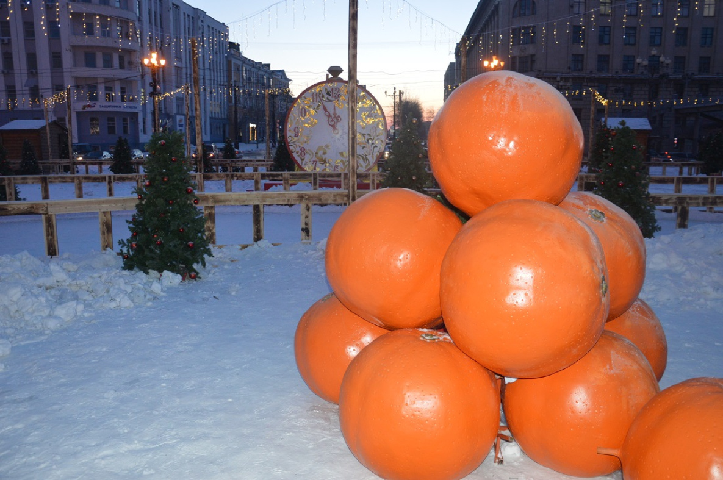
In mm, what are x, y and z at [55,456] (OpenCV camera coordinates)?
(-1855, 1312, 3266)

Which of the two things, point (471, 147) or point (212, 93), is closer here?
point (471, 147)

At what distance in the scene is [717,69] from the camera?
54.7 meters

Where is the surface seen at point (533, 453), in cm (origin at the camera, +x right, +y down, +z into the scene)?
(101, 125, 316)

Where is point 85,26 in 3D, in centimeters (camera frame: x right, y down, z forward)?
(-2689, -2082, 5256)

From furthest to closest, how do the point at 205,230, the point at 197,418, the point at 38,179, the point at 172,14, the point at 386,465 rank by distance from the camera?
the point at 172,14, the point at 38,179, the point at 205,230, the point at 197,418, the point at 386,465

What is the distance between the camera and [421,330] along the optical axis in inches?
129

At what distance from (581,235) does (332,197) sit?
8.25 m

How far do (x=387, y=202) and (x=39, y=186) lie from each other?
76.1 feet

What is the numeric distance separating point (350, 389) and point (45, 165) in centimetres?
3155

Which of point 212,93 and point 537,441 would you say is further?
point 212,93

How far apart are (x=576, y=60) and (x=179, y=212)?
55048 mm

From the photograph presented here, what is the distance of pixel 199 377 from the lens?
446cm

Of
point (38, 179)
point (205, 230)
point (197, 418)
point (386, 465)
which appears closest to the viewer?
point (386, 465)

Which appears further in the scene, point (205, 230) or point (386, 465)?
point (205, 230)

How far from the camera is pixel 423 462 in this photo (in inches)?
112

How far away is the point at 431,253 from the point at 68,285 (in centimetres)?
536

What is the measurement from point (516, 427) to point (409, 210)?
4.74 feet

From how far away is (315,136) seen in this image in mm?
16422

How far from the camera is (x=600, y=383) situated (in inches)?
116

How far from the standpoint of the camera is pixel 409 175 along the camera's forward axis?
12523mm

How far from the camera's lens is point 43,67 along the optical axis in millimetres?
51562

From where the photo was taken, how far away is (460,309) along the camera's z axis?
112 inches
